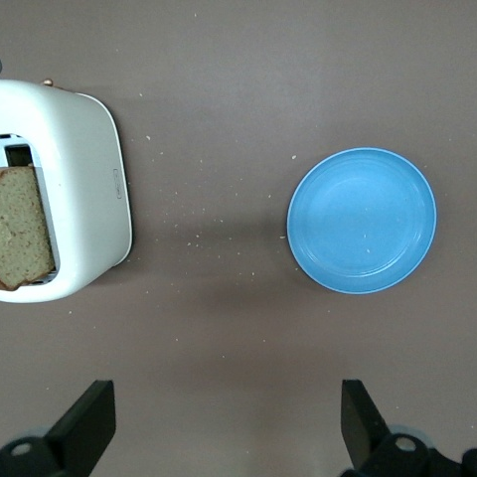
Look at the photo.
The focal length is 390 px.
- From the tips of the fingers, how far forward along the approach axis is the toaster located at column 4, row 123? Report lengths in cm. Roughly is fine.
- 21 cm
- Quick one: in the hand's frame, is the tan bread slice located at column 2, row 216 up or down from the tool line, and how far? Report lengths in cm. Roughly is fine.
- 7 cm up
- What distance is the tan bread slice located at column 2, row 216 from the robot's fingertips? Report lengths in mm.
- 284 mm
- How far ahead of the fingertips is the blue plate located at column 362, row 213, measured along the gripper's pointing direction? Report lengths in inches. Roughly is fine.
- 15 in
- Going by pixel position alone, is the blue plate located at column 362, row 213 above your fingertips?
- yes
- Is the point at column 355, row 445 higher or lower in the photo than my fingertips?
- lower
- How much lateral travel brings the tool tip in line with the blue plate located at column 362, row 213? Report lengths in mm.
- 158 mm to the right
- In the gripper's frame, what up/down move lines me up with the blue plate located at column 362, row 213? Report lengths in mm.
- 71 mm up
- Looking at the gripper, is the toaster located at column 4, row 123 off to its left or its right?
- left
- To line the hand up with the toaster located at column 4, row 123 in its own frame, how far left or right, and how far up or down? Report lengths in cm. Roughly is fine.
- 22 cm to the left, 16 cm up
